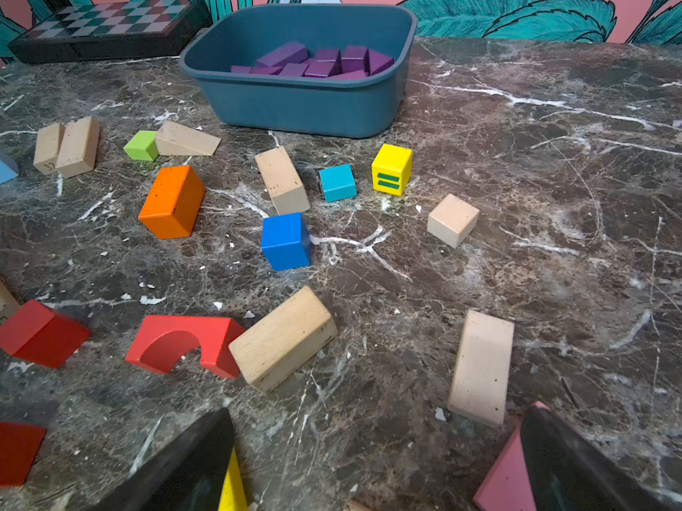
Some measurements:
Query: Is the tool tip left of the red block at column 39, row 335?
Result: No
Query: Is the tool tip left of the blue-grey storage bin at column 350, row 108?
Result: No
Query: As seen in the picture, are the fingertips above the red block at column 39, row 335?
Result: No.
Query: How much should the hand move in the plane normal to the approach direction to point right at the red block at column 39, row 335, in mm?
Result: Shift 224 millimetres left and 44 millimetres down.
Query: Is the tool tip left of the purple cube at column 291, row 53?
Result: No
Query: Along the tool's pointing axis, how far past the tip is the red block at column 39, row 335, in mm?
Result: 92 millimetres more.
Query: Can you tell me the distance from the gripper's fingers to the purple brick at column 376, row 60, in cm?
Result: Distance is 37.2 centimetres.
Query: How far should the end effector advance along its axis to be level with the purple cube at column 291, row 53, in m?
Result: 0.387 metres from the fingertips.
